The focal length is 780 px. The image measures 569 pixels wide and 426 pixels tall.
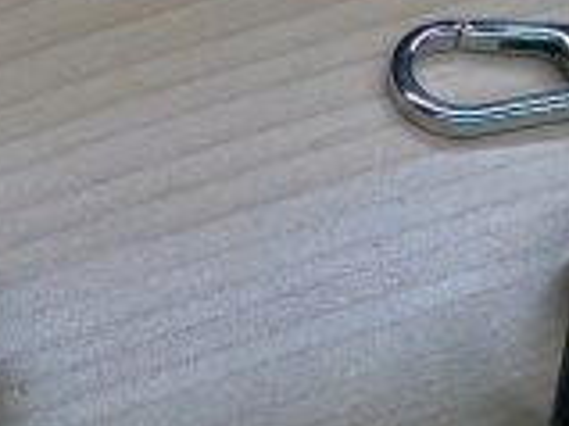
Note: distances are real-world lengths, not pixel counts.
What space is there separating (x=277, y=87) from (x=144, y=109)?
2.3 cm

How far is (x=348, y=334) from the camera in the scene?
0.11 m

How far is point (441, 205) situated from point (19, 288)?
0.07m

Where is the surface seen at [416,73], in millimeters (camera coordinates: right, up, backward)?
(22, 24, -138)

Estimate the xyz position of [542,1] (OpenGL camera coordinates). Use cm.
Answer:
(4.6, 3.8, -15.0)

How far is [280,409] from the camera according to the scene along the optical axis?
10.5 cm

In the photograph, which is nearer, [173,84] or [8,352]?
[8,352]

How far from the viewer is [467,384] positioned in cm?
11.0

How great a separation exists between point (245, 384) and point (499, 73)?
0.07 meters

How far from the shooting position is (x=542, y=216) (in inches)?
4.95

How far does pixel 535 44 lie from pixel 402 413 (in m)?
0.07

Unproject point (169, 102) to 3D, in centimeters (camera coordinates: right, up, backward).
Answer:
(-1.9, 1.8, -12.9)

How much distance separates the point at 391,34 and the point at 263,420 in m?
0.07

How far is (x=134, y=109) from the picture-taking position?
128 millimetres

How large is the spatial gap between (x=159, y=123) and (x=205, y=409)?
4.8cm

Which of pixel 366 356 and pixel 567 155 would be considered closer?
pixel 366 356

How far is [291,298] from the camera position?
11.4 centimetres

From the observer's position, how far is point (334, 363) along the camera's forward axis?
0.11m

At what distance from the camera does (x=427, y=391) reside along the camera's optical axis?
0.359 feet

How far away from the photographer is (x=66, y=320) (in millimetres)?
108

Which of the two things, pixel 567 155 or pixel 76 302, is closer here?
pixel 76 302
